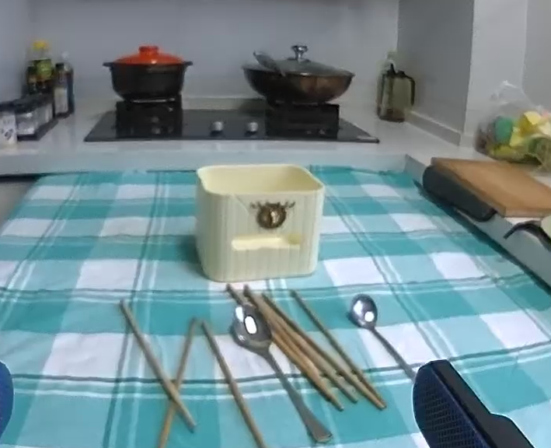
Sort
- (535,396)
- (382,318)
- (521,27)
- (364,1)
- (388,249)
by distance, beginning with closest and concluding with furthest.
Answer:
(535,396)
(382,318)
(388,249)
(521,27)
(364,1)

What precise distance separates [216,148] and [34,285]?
22.78 inches

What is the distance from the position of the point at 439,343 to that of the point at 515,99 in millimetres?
892

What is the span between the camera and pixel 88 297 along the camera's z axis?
0.557 meters

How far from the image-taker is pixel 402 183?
108.2cm

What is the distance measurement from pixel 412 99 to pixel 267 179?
0.991 meters

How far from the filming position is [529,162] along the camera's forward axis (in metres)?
1.122

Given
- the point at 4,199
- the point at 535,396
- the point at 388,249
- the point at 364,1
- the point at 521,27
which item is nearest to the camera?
the point at 535,396

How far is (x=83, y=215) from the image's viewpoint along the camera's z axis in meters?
0.794

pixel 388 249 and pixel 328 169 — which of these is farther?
pixel 328 169

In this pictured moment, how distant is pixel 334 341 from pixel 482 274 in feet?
1.016

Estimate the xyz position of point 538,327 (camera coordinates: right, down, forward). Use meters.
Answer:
(0.350, 0.131, 0.554)

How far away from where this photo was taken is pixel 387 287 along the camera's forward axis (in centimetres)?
63.9

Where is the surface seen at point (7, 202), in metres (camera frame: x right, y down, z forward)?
(-0.618, -0.051, 0.991)

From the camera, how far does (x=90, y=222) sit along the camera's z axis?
0.772m

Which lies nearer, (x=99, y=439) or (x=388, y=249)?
(x=99, y=439)

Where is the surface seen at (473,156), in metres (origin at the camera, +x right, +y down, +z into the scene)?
(0.520, -0.172, 1.171)

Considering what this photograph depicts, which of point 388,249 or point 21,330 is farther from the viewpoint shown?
point 388,249

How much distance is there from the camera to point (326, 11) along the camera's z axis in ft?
4.948

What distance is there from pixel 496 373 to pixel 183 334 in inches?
13.77

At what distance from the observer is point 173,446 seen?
358 mm

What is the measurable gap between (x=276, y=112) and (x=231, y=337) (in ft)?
2.943

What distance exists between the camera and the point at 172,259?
26.52 inches
